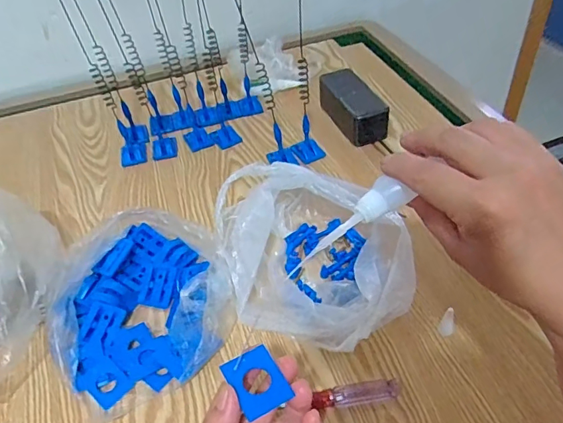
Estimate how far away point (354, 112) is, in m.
0.638
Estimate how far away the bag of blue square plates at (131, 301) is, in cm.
46.4
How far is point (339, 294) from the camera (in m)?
0.424
